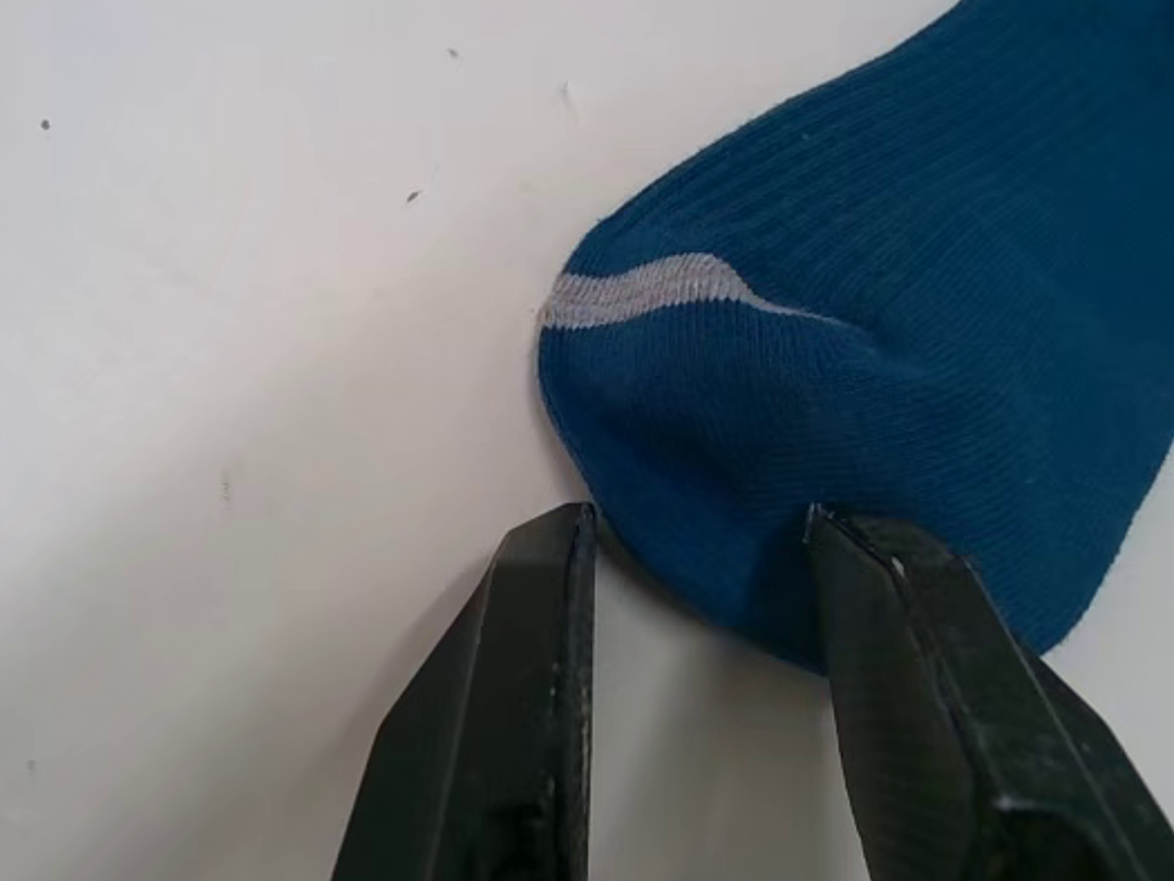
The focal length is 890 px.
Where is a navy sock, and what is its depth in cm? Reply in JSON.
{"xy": [940, 300], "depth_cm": 11.6}
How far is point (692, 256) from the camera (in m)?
0.11
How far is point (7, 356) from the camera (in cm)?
9.6
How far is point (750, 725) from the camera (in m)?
0.10
